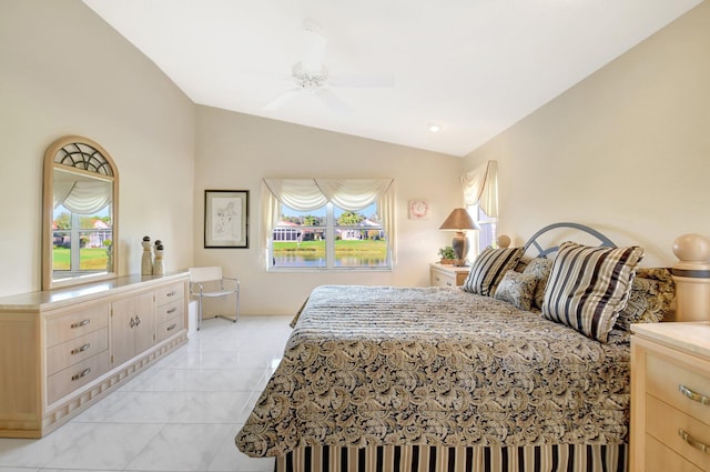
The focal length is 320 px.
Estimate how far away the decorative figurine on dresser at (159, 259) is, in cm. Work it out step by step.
Edge pixels: (158, 239), (158, 275)
Actual span ≈ 38.5 cm
Apparent span = 275 − 239 = 36 px
Distance from the camera = focal length × actual span / apparent span = 320 × 38.5 / 36 = 342.2 cm
